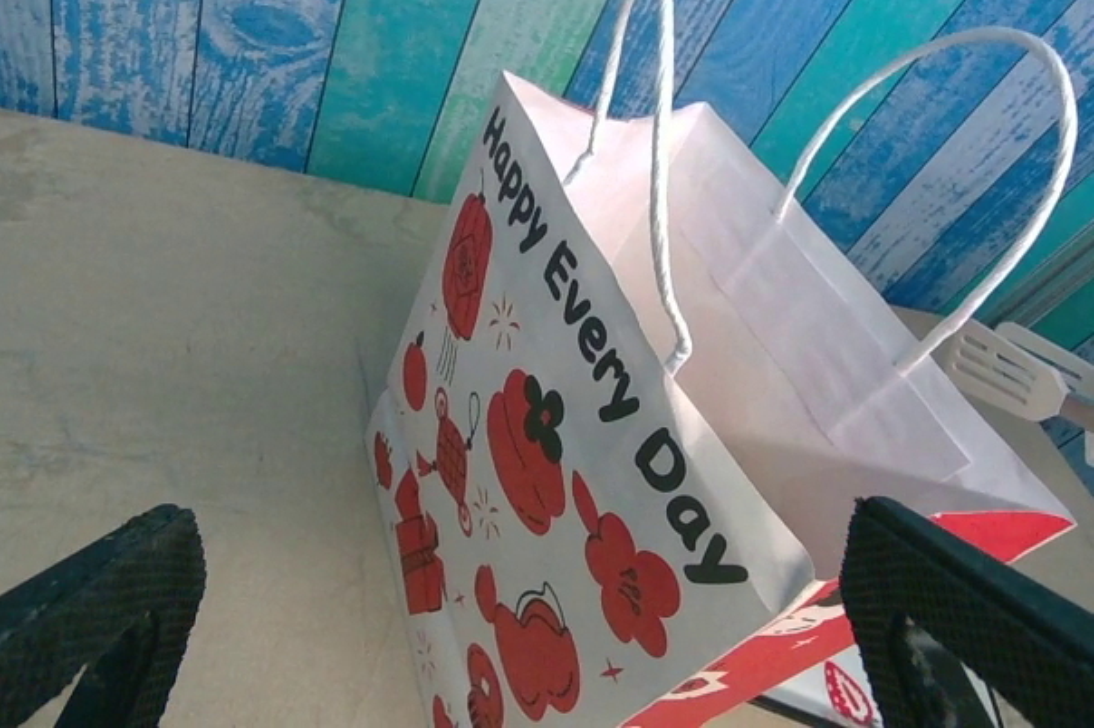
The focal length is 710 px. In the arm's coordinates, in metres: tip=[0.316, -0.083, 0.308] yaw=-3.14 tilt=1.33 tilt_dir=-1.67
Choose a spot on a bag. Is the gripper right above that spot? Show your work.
Bag: pixel (660, 455)
Where the gripper would land: below the image
Error right in the image ≈ 0.059 m
Error up in the image ≈ 0.061 m
Image right, in the arm's axes = (cos(yaw), sin(yaw)) = (cos(-3.14), sin(-3.14)) = (-1.000, -0.002)
Image up, in the arm's axes = (-sin(yaw), cos(yaw)) = (0.002, -1.000)
Move = error right · image right + error up · image up = 0.059 · (-1.000, -0.002) + 0.061 · (0.002, -1.000) = (-0.059, -0.061) m
Target = tip + move = (0.316, -0.083) + (-0.059, -0.061) = (0.257, -0.144) m
Distance to move = √((-0.059)² + (-0.061)²) = 0.085 m
Lined up (within 0.02 m)? 0.085 ≥ 0.02, so no
